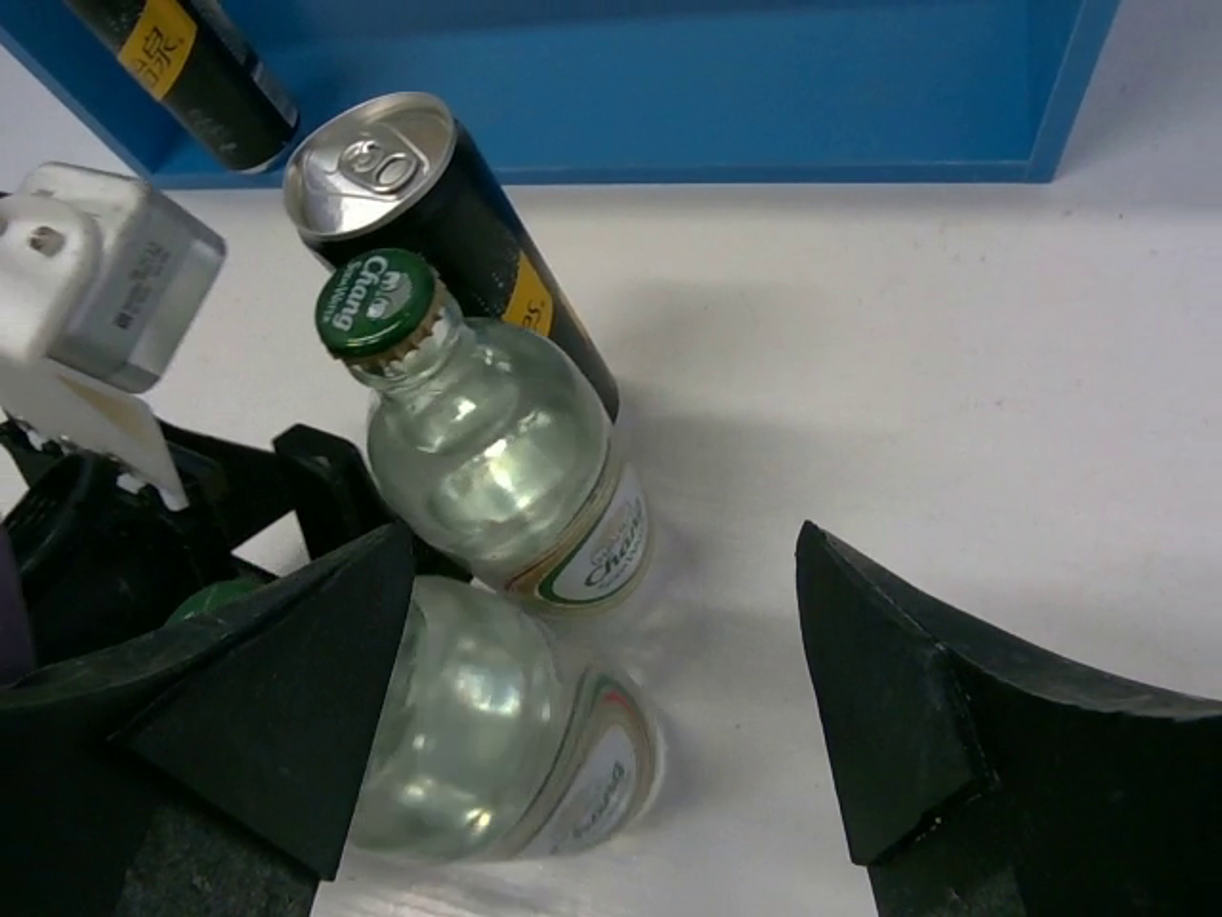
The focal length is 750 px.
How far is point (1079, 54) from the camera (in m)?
0.28
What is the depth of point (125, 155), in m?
0.44
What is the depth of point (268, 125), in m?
0.41
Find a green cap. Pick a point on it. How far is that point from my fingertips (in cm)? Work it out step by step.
Where the fingertips would meet: pixel (599, 547), depth ≈ 14.9 cm
Green cap: pixel (375, 300), depth ≈ 17.3 cm
Forward = object depth - fingertip depth = 17.3 - 14.9 = 2.4 cm
Right of the fingertips ≈ -5.3 cm
Down from the fingertips ≈ -5.4 cm
Straight-line distance = √(forward² + right² + down²) = √(2.4² + (-5.3)² + (-5.4)²) = 7.9 cm
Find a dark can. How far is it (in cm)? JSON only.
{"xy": [188, 56], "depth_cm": 36.5}
